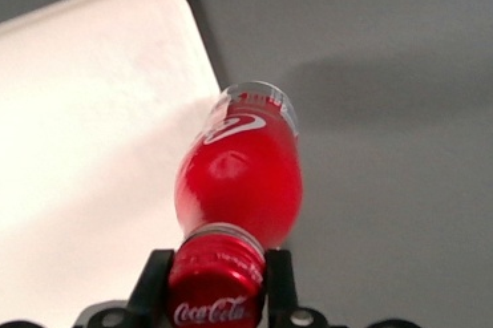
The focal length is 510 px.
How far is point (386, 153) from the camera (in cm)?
38.5
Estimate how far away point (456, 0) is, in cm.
35.6
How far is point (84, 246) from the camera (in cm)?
41.5
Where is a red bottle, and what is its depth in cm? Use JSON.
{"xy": [237, 190], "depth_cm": 18.4}
